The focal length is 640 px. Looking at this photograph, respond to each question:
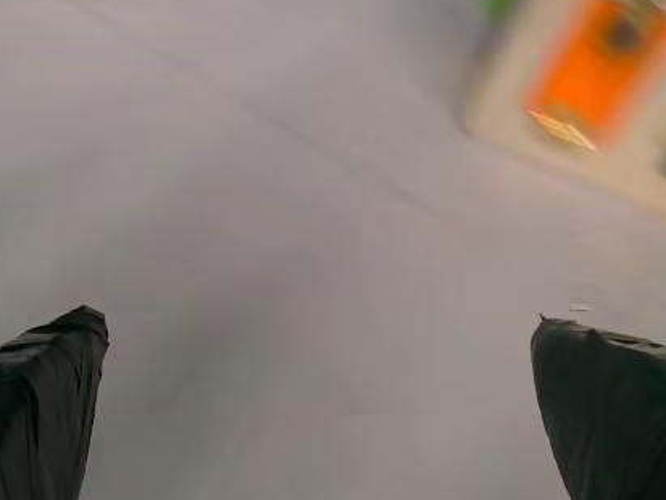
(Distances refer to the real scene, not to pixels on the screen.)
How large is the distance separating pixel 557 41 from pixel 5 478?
1.176ft

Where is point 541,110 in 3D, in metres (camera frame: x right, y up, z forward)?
(0.117, 0.078, 0.378)

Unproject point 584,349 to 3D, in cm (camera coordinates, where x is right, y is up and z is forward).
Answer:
(3.5, -1.4, 9.2)

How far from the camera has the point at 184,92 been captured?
341mm

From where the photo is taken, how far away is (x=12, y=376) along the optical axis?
66 mm

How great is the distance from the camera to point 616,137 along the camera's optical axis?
37.6 cm

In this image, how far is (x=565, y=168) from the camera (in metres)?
0.39

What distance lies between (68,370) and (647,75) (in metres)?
0.35

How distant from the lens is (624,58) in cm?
35.3

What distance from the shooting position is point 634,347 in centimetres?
8.2

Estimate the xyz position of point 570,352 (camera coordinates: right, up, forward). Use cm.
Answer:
(3.4, -1.5, 9.5)

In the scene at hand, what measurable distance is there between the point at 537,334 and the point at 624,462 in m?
0.03

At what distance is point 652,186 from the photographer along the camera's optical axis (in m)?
0.39

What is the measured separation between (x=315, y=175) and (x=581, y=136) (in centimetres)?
16.1

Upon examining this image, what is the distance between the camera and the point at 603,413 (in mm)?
85

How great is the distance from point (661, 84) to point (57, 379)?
0.36 metres

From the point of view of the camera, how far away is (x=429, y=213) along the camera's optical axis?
1.087ft
